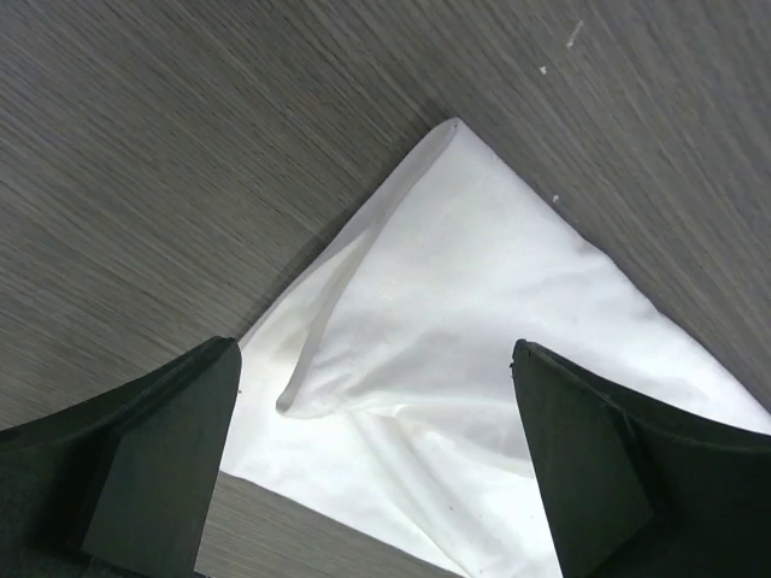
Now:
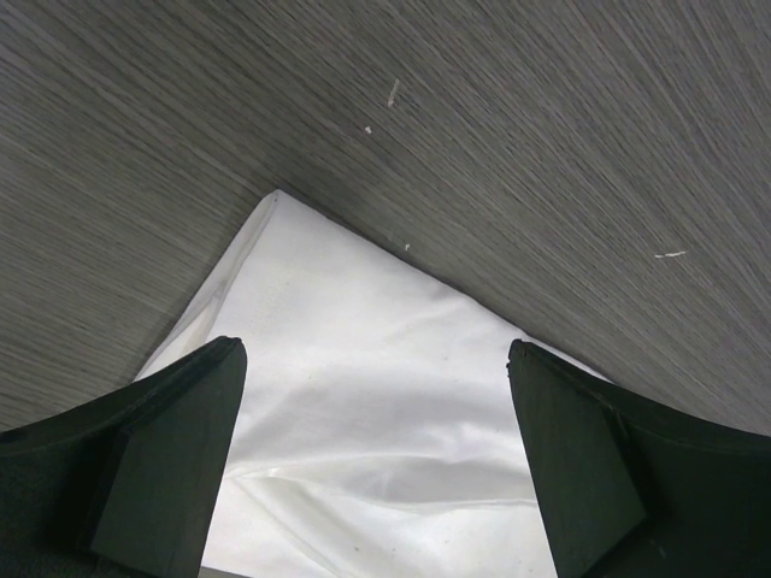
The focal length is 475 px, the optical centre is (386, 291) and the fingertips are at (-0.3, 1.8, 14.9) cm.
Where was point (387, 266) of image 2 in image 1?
[538, 214]
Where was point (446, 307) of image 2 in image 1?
[586, 264]
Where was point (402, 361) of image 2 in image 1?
[533, 316]
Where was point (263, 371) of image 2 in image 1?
[404, 304]
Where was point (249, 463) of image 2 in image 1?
[387, 393]
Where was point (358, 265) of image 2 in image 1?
[512, 209]
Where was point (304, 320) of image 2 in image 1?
[452, 258]
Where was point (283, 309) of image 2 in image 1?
[436, 242]
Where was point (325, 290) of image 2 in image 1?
[477, 230]
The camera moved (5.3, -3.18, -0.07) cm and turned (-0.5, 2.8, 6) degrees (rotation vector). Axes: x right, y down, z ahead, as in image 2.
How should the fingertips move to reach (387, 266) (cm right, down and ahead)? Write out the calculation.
In image 1: (538, 214)
Lens distortion: small
Corrected for the turn = (538, 214) rotated by (0.5, -2.8, -6) degrees = (504, 197)
Parallax in x = 504 - 387 = 117 px
Pixels from centre = 504 - 386 = 118 px
Depth = (focal length × move right - pixels from centre × move ahead) / parallax = (475 × 5.3 - 118 × (-0.07)) / 117 = (2517.5 - (-8.26)) / 117 = 2525.76 / 117 = 21.6 cm
Right of the camera = (x - centre x) × depth / focal length = (387 - 386) × 21.6 / 475 = 0.0 cm
Down from the camera = (y - centre y) × depth / focal length = (266 - 291) × 21.6 / 475 = -1.1 cm
From the fingertips = (right, down, depth) - fingertips = (0.0, -1.1, 21.6) - (-0.3, 1.8, 14.9) = (0.3, -2.9, 6.7) cm
Would closing now pinch that exact spot? no
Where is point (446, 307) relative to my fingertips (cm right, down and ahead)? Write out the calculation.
In image 1: (586, 264)
Lens distortion: small
Corrected for the turn = (586, 264) rotated by (0.5, -2.8, -6) degrees = (555, 241)
Parallax in x = 555 - 446 = 109 px
Pixels from centre = 555 - 386 = 169 px
Depth = (focal length × move right - pixels from centre × move ahead) / parallax = (475 × 5.3 - 169 × (-0.07)) / 109 = (2517.5 - (-11.83)) / 109 = 2529.33 / 109 = 23.2 cm
Right of the camera = (x - centre x) × depth / focal length = (446 - 386) × 23.2 / 475 = 2.9 cm
Down from the camera = (y - centre y) × depth / focal length = (307 - 291) × 23.2 / 475 = 0.8 cm
From the fingertips = (right, down, depth) - fingertips = (2.9, 0.8, 23.2) - (-0.3, 1.8, 14.9) = (3.2, -1.0, 8.3) cm
Would closing now pinch that exact spot? no
